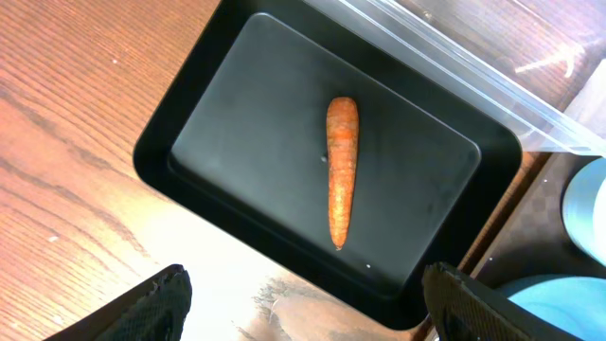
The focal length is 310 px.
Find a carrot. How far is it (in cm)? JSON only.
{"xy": [342, 170], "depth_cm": 25.6}
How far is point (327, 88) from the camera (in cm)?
27.6
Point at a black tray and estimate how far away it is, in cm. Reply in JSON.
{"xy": [237, 123], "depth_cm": 27.6}
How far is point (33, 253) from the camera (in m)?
0.28
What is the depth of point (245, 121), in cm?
27.6
